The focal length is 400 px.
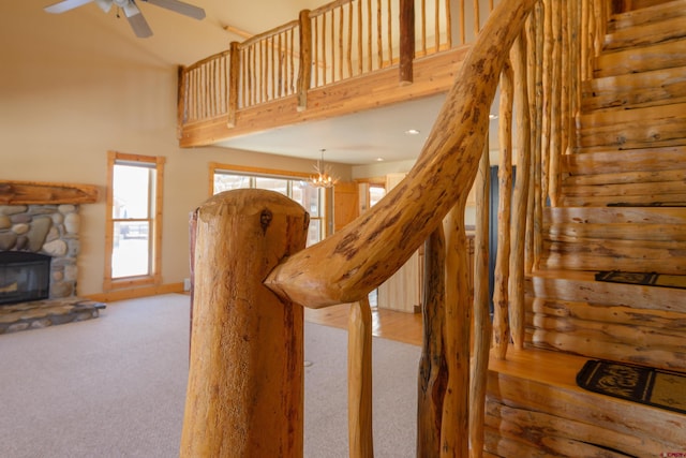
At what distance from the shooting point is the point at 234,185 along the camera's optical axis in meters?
7.93

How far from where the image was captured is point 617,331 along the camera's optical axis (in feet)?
3.92

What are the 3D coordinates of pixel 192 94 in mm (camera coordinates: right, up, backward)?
(-2507, 2230, -6676)

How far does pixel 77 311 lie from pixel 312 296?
549 centimetres

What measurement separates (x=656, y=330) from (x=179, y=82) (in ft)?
23.6

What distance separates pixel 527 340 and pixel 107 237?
20.4ft

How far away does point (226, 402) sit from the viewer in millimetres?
474

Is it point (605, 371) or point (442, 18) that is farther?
point (442, 18)

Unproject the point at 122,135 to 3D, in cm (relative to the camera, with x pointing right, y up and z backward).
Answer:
(-335, 142, -609)

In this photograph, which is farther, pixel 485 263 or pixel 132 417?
pixel 132 417

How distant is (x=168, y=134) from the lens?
6637 mm

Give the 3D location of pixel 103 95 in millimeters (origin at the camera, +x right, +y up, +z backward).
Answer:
(-3524, 1955, -5898)

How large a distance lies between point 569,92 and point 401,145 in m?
5.13

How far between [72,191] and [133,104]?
165 cm

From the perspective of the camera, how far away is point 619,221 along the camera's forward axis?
1571 millimetres

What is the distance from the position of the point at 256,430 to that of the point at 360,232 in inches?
10.5

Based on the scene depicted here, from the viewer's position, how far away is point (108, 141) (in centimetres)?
595

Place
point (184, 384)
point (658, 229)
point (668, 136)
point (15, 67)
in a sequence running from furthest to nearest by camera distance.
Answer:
point (15, 67)
point (184, 384)
point (668, 136)
point (658, 229)

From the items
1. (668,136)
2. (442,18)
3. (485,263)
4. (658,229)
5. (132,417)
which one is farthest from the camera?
(442,18)

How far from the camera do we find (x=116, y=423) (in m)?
2.41

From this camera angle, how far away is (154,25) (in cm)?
639

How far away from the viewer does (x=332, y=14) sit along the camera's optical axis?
14.3 ft

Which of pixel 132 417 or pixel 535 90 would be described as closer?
pixel 535 90
